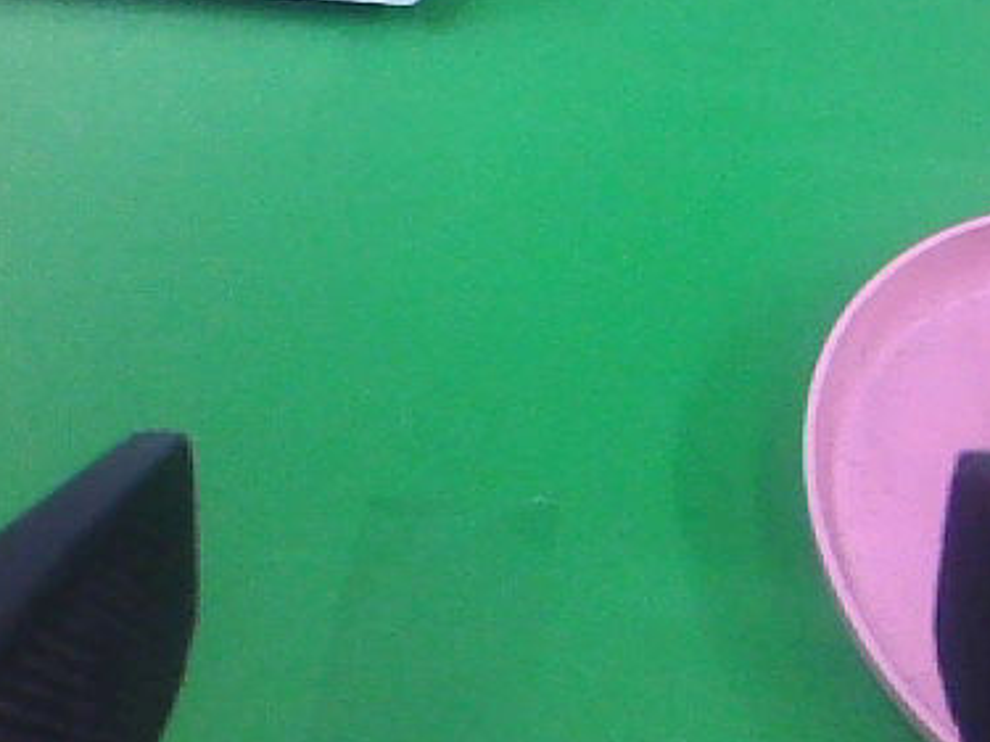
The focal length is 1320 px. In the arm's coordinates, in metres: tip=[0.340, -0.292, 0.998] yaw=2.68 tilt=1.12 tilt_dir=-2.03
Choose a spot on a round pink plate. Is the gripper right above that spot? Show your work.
Round pink plate: pixel (925, 394)
Spot straight below the gripper: below the picture
Gap right in the picture ~ 0.115 m
Gap up in the picture ~ 0.180 m
Picture right, in the arm's axes = (cos(yaw), sin(yaw)) = (cos(2.68), sin(2.68)) = (-0.895, 0.445)
Picture up, in the arm's axes = (-sin(yaw), cos(yaw)) = (-0.445, -0.895)
Move = gap right * picture right + gap up * picture up = 0.115 * (-0.895, 0.445) + 0.180 * (-0.445, -0.895) = (-0.183, -0.110) m
Target = tip + move = (0.340, -0.292) + (-0.183, -0.110) = (0.157, -0.402) m
Distance to move = sqrt((-0.183)**2 + (-0.110)**2) = 0.214 m
Lined up (within 0.02 m)? 0.214 >= 0.02, so no
